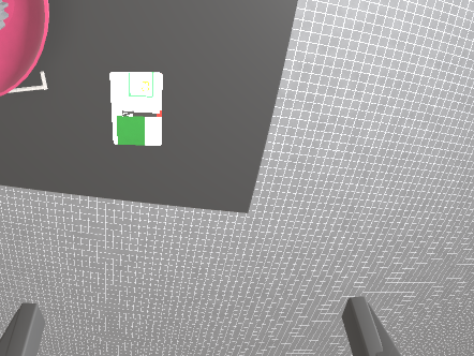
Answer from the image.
The hex key located at [32, 88] lies roughly 38 centimeters from the fingertips.
In the pointing direction, the distance still to close between the jaws and the card located at [136, 107] is 34 centimeters.
The separation between the fingertips and the spot at pixel [141, 84] measures 35 centimeters.
To line up with the card located at [136, 107], the gripper must shift left.
